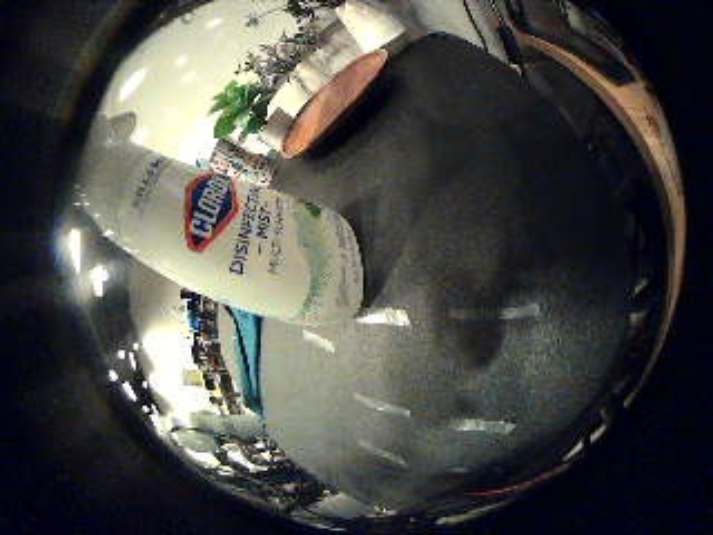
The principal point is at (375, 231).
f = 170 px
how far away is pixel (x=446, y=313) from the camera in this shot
Close to 3.5 inches.
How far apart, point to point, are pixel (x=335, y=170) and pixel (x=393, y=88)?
Just about 6.2 inches.
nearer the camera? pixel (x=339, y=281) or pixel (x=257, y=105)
Pixel (x=339, y=281), I think.
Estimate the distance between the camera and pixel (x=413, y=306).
Approximately 3.9 inches.
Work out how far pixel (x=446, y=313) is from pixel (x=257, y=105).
approx 17.6 inches
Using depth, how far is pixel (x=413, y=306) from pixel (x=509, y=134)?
Close to 5.6 inches.
